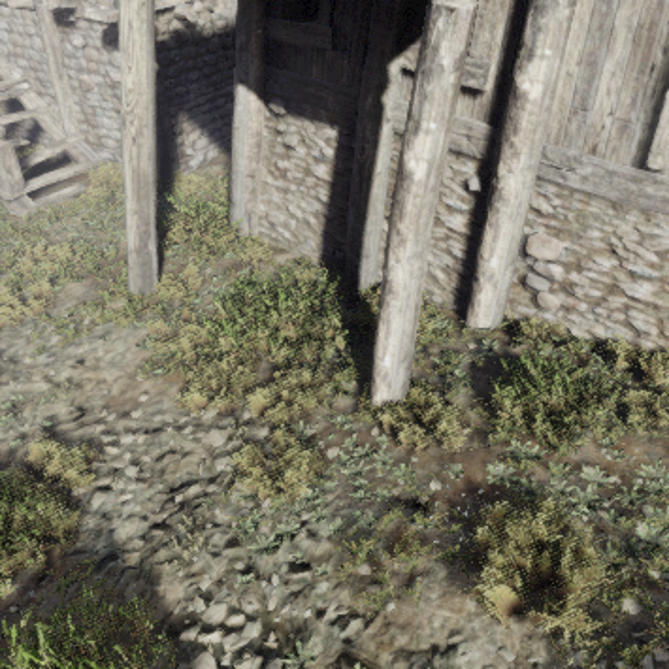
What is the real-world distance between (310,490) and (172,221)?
6.13 metres

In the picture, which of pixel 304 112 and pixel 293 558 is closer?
pixel 293 558

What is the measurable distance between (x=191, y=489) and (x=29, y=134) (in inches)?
459

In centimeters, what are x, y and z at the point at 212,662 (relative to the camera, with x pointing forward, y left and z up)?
(501, 91, -245)

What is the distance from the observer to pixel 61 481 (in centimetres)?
706

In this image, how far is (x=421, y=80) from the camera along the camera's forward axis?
16.3 ft

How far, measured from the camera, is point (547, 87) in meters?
6.21

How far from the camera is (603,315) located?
7122 millimetres

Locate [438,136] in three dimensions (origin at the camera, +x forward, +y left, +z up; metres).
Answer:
(5.19, -0.94, 1.79)

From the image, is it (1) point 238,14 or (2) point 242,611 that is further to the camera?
(1) point 238,14

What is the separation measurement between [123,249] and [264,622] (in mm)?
7554

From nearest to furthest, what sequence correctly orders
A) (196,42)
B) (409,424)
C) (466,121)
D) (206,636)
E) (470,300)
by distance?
(206,636) < (409,424) < (466,121) < (470,300) < (196,42)

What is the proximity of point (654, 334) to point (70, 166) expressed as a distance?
11.9 meters

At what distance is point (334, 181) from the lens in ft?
29.7

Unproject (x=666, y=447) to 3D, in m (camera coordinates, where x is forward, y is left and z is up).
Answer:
(5.86, -3.25, -1.07)

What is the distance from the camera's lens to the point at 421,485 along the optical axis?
19.8ft

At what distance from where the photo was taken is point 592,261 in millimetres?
6917

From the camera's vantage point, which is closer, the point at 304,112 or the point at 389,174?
the point at 389,174

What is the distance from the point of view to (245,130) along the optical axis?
952 cm

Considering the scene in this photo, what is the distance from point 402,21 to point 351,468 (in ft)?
17.4

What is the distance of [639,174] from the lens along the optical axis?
240 inches

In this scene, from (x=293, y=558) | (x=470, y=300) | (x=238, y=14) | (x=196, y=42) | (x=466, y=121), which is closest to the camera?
(x=293, y=558)

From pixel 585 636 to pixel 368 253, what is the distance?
5.69m
